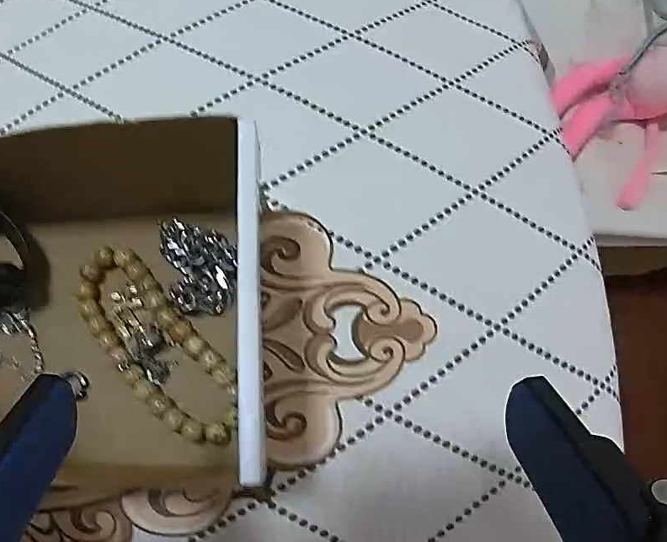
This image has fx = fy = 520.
From this vantage point, how far off is the surface at (x=541, y=532), in centimeters? Tell me briefly. -> Somewhere near 20.0 cm.
From this vantage point, how far off is the open box seen at (x=248, y=298), in centimeters? Tell me briefly. -> Somewhere near 14.8 cm.
From this vantage point, how far off is the surface at (x=221, y=422), in centimeters? Tell me briefly. -> Somewhere near 19.8 cm.
